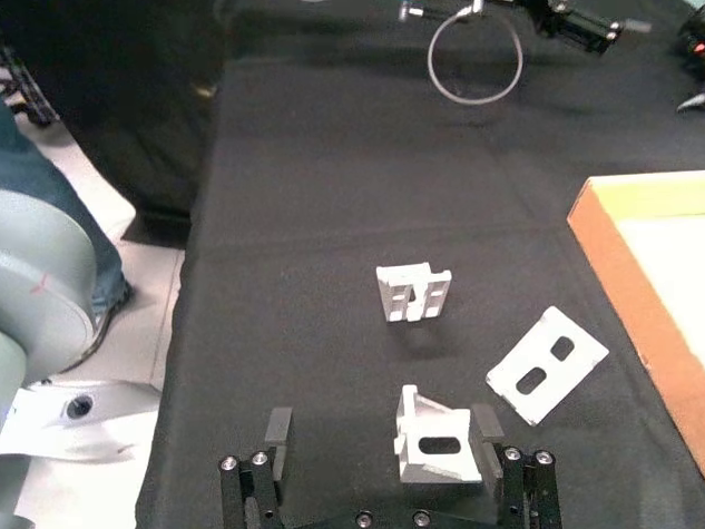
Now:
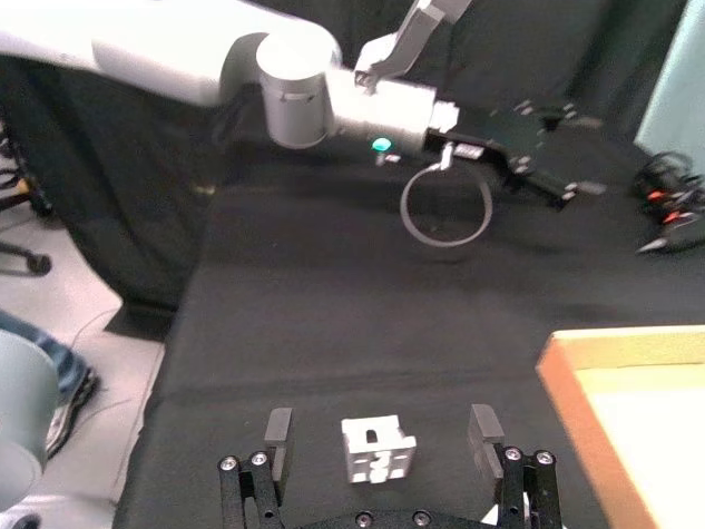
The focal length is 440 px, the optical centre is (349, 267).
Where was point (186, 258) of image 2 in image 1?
[196, 162]
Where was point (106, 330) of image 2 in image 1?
[123, 238]
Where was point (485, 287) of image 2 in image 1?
[513, 148]
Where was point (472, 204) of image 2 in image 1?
[499, 67]
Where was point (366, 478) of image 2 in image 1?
[403, 316]
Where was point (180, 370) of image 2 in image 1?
[212, 231]
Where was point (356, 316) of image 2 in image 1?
[383, 178]
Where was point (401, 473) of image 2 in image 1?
[436, 312]
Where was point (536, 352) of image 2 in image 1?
[568, 205]
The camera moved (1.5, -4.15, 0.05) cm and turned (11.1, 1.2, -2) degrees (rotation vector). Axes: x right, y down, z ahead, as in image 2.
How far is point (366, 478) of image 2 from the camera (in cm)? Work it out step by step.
In image 1: (403, 316)
Lens distortion: small
Corrected for the turn = (403, 316) rotated by (-11.1, -1.2, 2) degrees = (392, 407)
Parallax in y = 407 - 478 = -71 px
Pixels from centre = 407 - 267 = 140 px
Depth = (focal length * move down - pixels from centre * move ahead) / parallax = (440 * (-4.15) - 140 * 0.05) / (-71) = (-1826 - 7) / (-71) = -1833 / (-71) = 25.8 cm
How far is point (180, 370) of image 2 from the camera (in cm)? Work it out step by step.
In image 1: (212, 231)
Lens distortion: small
Corrected for the turn = (212, 231) rotated by (-11.1, -1.2, 2) degrees = (201, 312)
Parallax in y = 312 - 370 = -58 px
Pixels from centre = 312 - 267 = 45 px
Depth = (focal length * move down - pixels from centre * move ahead) / parallax = (440 * (-4.15) - 45 * 0.05) / (-58) = (-1826 - 2.25) / (-58) = -1828.25 / (-58) = 31.5 cm
